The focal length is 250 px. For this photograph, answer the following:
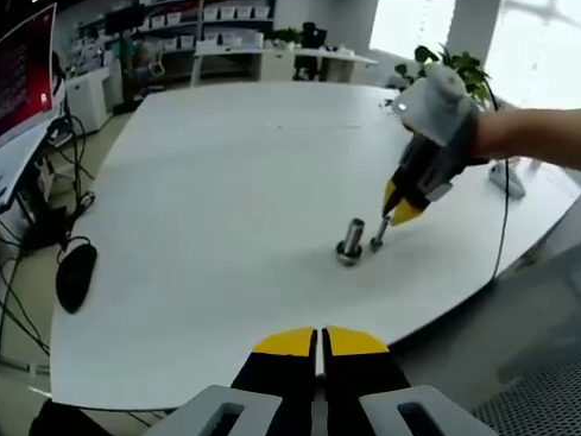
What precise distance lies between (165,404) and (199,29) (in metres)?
5.36

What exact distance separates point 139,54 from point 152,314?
14.608 feet

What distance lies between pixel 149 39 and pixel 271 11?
2.48m

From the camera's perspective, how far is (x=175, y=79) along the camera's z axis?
399.3 centimetres

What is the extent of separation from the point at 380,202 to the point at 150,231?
1.335 ft

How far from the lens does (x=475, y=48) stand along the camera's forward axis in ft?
5.93

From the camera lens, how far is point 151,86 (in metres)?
3.38

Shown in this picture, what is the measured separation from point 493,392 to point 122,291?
20.17 inches

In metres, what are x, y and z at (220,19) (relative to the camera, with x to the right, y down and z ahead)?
(-1.475, -3.805, 3.605)

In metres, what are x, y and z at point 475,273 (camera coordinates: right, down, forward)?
(0.305, 0.095, 0.327)

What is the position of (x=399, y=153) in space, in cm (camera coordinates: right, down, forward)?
(29.3, -17.4, 61.8)

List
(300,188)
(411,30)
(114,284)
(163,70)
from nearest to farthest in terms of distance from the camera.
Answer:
(114,284) < (300,188) < (411,30) < (163,70)

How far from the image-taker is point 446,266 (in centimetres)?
34.0

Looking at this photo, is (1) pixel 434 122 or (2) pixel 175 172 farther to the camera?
(2) pixel 175 172

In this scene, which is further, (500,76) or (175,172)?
(500,76)

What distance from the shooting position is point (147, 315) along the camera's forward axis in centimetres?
25.7

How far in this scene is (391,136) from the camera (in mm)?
707

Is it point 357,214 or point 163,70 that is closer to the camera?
point 357,214

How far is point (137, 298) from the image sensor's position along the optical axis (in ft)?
0.89

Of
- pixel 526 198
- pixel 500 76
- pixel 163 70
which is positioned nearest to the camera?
pixel 526 198

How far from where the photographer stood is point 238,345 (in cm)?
24.7

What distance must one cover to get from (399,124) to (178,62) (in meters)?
4.88

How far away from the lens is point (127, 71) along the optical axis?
284.3 cm
